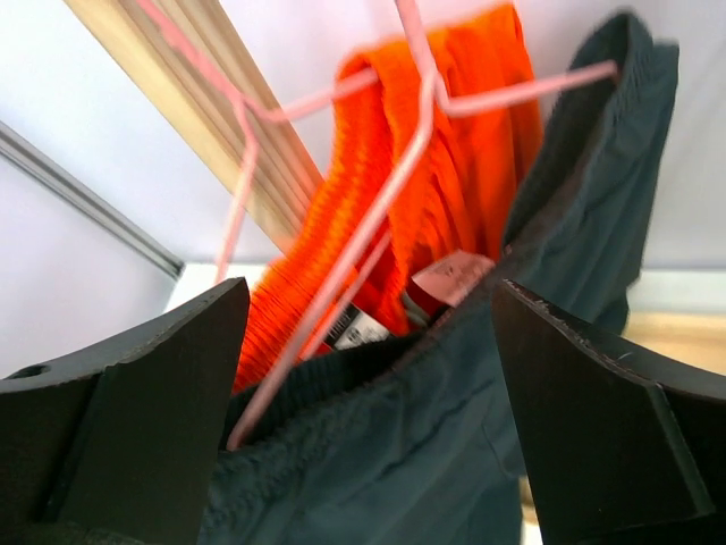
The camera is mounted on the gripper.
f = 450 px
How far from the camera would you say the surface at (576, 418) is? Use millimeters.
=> 89 mm.
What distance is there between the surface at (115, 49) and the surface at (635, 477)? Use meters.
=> 0.172 m.
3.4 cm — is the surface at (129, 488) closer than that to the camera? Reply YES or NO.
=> NO.
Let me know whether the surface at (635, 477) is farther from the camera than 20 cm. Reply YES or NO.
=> NO.
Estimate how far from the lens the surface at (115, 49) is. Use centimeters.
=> 13.8 cm.
